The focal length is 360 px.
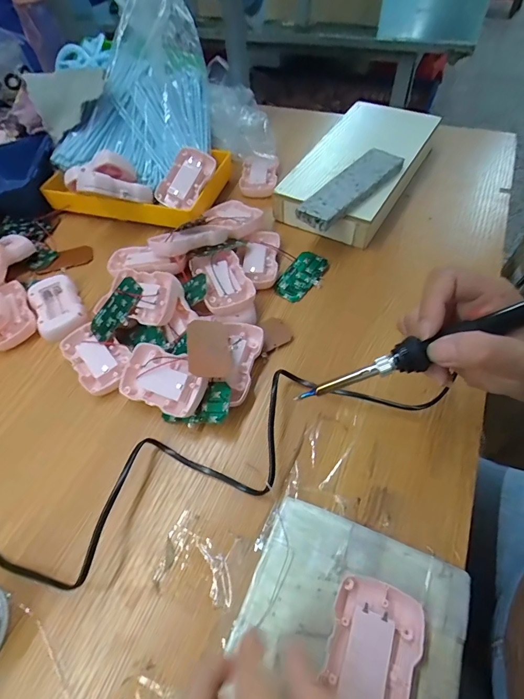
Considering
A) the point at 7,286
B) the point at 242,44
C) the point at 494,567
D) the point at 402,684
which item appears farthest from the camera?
the point at 242,44

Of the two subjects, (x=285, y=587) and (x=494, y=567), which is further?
(x=494, y=567)

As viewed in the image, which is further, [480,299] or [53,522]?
[53,522]

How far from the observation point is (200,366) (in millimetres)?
318

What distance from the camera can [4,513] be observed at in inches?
12.20

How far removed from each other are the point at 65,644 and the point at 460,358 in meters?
0.33

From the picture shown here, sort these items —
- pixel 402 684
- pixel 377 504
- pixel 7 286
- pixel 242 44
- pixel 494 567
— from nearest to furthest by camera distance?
pixel 402 684
pixel 377 504
pixel 494 567
pixel 7 286
pixel 242 44

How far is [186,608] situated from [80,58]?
2.445 feet

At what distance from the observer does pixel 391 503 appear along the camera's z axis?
0.951ft

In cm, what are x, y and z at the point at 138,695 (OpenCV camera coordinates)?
(-8.1, 22.6, 23.6)

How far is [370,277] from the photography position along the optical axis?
444 millimetres

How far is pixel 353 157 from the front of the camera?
492 millimetres

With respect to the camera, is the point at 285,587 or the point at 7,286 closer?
the point at 285,587

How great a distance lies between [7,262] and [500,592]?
64.0 centimetres

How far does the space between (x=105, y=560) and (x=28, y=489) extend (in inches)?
4.05

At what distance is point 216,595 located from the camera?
262 millimetres

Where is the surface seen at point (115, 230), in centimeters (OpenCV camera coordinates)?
(-21.1, -17.1, 52.2)

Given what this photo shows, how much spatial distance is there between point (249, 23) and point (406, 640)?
772 millimetres

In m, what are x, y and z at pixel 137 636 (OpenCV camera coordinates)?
(-0.087, 0.201, 0.253)

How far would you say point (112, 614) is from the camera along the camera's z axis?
26.2 cm

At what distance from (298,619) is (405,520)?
107mm

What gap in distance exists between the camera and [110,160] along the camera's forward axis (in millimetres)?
452

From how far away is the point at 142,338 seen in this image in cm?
38.1
